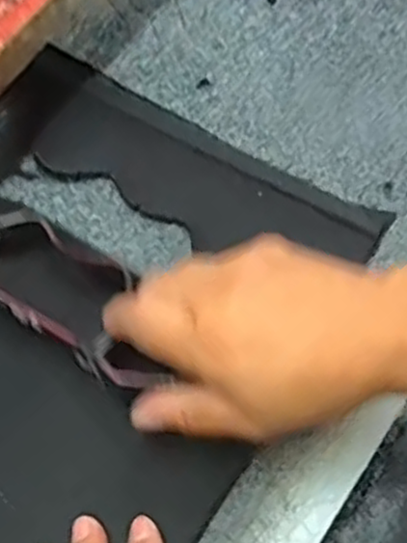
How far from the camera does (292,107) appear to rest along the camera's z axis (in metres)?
0.506

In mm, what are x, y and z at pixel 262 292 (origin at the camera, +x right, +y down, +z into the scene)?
(26, 10, 331)

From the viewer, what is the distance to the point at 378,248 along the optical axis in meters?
0.449

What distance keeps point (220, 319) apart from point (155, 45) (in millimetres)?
273

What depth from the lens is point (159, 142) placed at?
0.484 m

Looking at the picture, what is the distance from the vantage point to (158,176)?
0.474 metres

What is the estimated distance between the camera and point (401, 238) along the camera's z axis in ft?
1.491

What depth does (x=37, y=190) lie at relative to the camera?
476 mm

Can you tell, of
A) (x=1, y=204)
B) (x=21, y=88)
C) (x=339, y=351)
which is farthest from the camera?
(x=21, y=88)

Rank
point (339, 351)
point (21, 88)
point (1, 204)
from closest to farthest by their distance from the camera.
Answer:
point (339, 351) < point (1, 204) < point (21, 88)

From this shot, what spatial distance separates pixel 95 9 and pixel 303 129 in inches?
6.98

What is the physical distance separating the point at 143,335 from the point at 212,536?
0.117 meters

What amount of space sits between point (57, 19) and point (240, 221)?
0.155m

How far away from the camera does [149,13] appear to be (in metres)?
0.548

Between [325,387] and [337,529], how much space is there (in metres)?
0.131

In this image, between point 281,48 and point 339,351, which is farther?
point 281,48

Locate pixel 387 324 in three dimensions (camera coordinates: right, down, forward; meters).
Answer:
(0.078, 0.023, 0.322)

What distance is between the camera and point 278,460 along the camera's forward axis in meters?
0.391

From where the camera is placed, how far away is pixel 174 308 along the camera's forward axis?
336 mm

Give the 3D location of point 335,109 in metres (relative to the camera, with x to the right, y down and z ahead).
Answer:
(0.085, -0.103, 0.504)

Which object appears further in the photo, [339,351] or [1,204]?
[1,204]

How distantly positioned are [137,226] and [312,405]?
0.614ft
